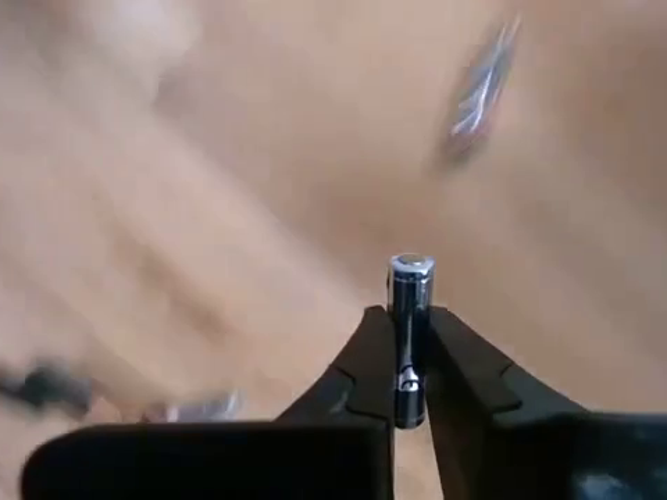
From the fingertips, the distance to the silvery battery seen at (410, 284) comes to 0.021 m.
